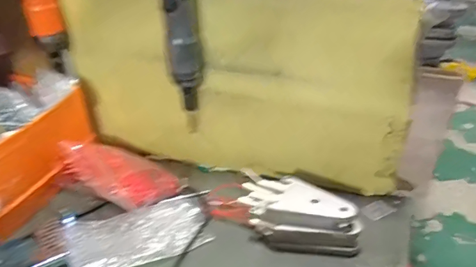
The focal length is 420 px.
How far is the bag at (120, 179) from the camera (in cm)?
58.2
